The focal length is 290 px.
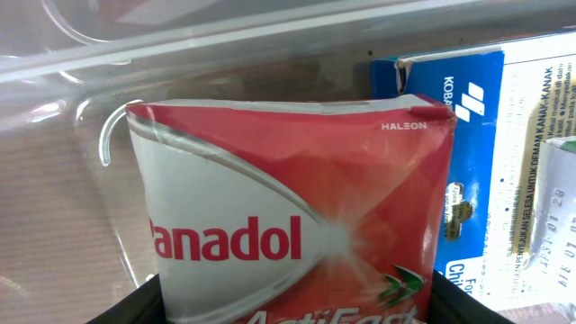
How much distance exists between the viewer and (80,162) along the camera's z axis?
11.6 cm

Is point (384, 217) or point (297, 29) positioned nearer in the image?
point (384, 217)

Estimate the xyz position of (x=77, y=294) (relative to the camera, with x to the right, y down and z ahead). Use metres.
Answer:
(-0.100, 0.062, 0.136)

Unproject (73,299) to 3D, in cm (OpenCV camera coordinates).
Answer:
(-10.3, 6.5, 13.7)

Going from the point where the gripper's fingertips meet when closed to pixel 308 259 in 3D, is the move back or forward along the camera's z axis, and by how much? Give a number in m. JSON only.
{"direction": "back", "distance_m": 0.034}

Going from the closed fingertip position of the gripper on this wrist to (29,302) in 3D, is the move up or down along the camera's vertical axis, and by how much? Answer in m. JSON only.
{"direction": "down", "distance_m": 0.032}

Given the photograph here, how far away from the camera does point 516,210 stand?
0.317 ft

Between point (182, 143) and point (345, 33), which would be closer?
point (182, 143)

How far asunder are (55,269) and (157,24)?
0.118 meters

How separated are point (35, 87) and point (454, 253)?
0.531 feet

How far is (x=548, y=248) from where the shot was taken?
0.087 m

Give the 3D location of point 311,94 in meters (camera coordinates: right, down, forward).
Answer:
(0.008, -0.026, 0.112)

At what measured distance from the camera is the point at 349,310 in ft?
0.206

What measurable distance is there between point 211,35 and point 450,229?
106mm

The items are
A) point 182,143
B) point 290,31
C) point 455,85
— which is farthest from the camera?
point 290,31

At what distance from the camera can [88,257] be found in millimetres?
130

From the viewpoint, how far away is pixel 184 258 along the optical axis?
0.201ft

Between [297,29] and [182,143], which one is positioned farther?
[297,29]

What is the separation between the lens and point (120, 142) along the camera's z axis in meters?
0.114

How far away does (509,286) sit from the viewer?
0.357 feet

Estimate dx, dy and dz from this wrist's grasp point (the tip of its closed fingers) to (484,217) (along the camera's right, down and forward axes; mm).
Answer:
(66, -15, 2)

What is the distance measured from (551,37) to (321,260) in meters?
0.091

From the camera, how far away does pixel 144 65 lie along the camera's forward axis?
10.5 cm

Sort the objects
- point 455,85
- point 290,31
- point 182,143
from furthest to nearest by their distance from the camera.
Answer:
1. point 290,31
2. point 455,85
3. point 182,143

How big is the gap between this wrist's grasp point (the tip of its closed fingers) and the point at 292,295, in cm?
3.4

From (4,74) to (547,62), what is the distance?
0.585 feet

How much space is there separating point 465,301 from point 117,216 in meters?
0.128
